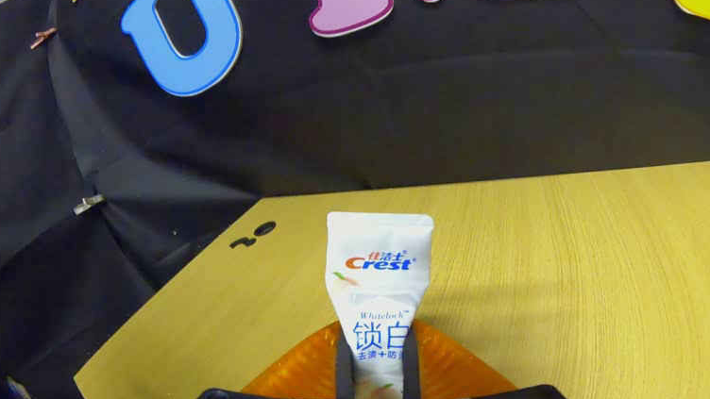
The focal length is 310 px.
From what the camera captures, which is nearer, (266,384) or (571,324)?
(266,384)

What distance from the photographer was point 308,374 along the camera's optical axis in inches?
3.66

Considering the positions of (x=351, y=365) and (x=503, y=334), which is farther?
(x=503, y=334)

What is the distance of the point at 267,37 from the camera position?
1.351 feet

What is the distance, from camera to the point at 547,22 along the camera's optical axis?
0.887ft

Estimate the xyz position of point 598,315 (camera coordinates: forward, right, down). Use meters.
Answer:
(0.199, 0.230, 0.129)

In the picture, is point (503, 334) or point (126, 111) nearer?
point (503, 334)

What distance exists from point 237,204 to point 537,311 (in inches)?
28.33

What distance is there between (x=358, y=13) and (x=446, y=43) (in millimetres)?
132

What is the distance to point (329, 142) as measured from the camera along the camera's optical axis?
553mm

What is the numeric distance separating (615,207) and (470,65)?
30.7 cm

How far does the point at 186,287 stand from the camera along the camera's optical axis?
1.645 feet

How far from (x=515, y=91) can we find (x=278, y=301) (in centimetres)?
48.5

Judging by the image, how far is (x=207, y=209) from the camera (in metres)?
0.760

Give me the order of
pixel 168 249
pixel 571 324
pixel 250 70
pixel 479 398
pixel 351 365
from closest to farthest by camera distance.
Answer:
1. pixel 479 398
2. pixel 351 365
3. pixel 571 324
4. pixel 250 70
5. pixel 168 249

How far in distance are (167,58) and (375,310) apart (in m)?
0.621

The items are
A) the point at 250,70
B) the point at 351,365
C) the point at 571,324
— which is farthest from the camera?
the point at 250,70

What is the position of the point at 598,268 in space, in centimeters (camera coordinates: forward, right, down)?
(24.5, 26.4, 8.9)

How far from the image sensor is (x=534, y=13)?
269mm

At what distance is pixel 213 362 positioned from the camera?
1.048 feet

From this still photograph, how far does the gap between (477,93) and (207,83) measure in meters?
0.470

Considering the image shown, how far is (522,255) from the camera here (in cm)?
31.9

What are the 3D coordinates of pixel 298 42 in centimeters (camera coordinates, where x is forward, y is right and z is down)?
(41.1, -9.1, -27.8)
